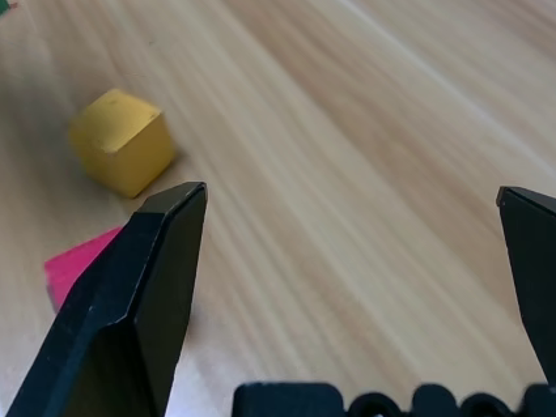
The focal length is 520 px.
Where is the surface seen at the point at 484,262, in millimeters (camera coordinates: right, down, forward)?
(101, 26, 249)

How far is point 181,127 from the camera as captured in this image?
33.0cm

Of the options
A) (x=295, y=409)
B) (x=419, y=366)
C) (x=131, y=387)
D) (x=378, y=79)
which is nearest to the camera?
(x=295, y=409)

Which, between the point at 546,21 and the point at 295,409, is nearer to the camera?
the point at 295,409

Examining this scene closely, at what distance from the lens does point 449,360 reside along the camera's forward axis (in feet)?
0.728

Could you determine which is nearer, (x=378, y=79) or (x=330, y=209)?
(x=330, y=209)

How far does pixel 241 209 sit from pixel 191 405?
0.341 feet

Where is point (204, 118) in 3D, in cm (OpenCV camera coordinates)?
(-4.7, -5.8, 33.4)

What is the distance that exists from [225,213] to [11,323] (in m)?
0.115

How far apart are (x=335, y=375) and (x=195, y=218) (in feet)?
0.435

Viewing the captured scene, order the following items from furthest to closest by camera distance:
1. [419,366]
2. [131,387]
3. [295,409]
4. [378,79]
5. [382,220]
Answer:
1. [378,79]
2. [382,220]
3. [419,366]
4. [131,387]
5. [295,409]

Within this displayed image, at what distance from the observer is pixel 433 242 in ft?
0.854

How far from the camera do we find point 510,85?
32.5 centimetres

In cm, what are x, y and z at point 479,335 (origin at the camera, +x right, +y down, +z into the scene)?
(8.9, 5.6, 22.7)

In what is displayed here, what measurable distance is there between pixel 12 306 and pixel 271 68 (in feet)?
0.709

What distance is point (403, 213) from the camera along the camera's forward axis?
27.4 cm

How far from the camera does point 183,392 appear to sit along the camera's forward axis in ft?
0.750

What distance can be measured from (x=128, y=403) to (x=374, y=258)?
0.603ft

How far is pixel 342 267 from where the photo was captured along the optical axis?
0.843 feet

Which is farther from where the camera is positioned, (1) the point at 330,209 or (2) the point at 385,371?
(1) the point at 330,209

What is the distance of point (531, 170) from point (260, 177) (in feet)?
0.501

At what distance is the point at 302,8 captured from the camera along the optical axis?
40.4 centimetres

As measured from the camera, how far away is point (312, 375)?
0.226 m
